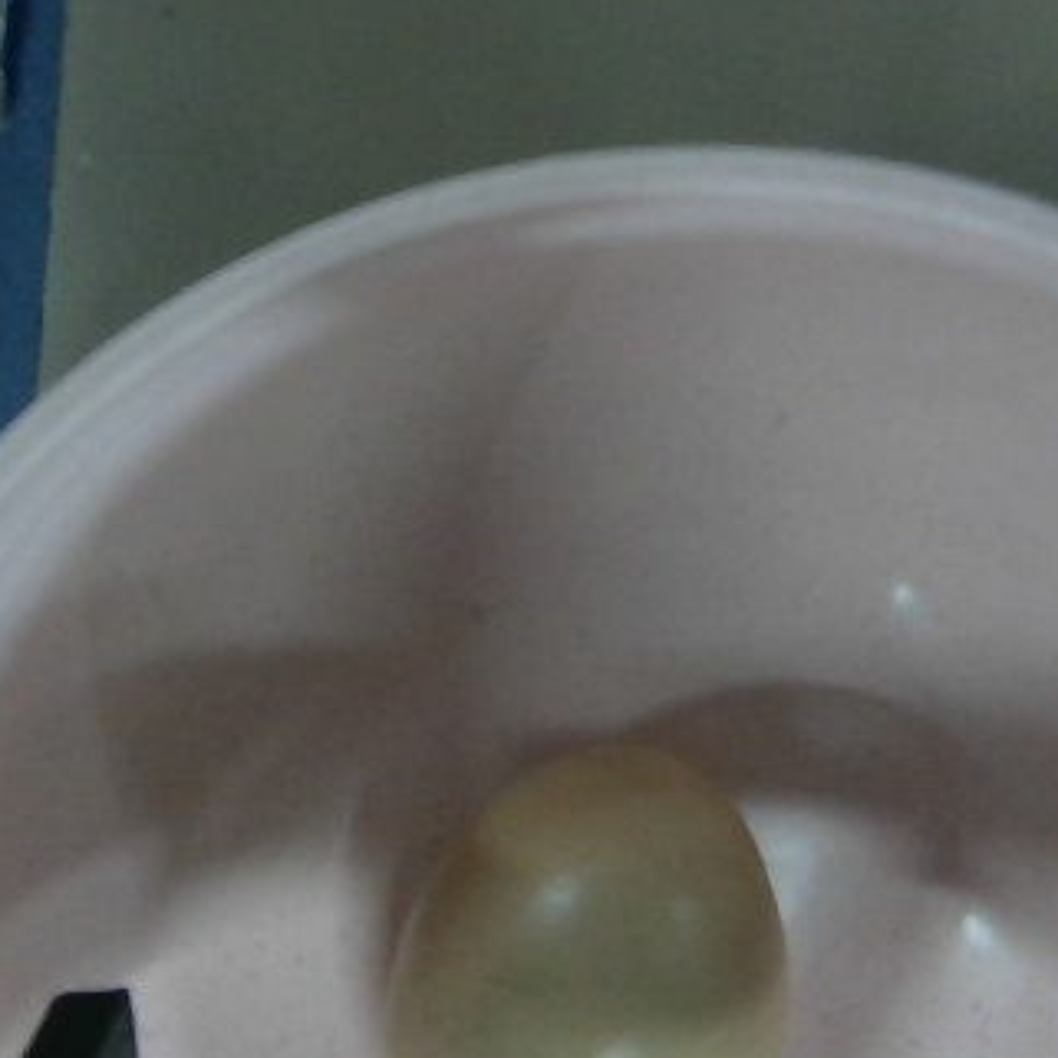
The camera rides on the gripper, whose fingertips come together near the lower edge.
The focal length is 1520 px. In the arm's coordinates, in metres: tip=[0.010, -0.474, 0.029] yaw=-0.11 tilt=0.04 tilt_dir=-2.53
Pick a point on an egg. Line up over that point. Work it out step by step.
Egg: at (585, 1000)
Spot straight below the gripper: (591, 1023)
Offset right in the picture ≈ -0.001 m
Offset up in the picture ≈ 0.004 m
Picture right, in the arm's axes = (cos(yaw), sin(yaw)) = (cos(-0.11), sin(-0.11)) = (0.994, -0.110)
Picture up, in the arm's axes = (-sin(yaw), cos(yaw)) = (0.110, 0.994)
Move = offset right · picture right + offset up · picture up = -0.001 · (0.994, -0.110) + 0.004 · (0.110, 0.994) = (-0.001, 0.004) m
Goal = tip + move = (0.010, -0.474) + (-0.001, 0.004) = (0.009, -0.470) m
Length of the move = √((-0.001)² + 0.004²) = 0.004 m
Already lined up (within 0.02 m)? 0.004 < 0.02, so yes
